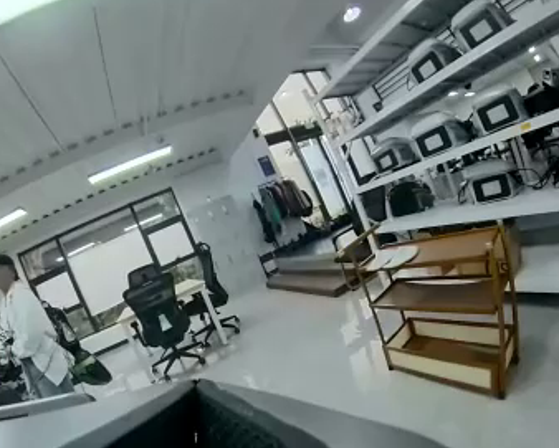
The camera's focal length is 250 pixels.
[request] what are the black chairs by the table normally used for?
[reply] Sitting at a desk or table
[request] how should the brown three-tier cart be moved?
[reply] Slowly, keeping it upright and level
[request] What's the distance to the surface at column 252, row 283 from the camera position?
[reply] It's about 15.5 feet away.
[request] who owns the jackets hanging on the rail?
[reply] I can't tell who owns them from a photo.
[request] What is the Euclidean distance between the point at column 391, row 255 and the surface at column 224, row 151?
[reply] roughly 14.7 feet
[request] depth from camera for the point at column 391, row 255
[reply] 4.2 feet from the camera.
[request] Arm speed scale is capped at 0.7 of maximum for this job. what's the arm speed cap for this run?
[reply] 0.7 of maximum
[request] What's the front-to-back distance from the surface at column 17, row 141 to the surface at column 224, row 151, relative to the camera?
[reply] The surface at column 224, row 151 is 11.6 feet farther back.
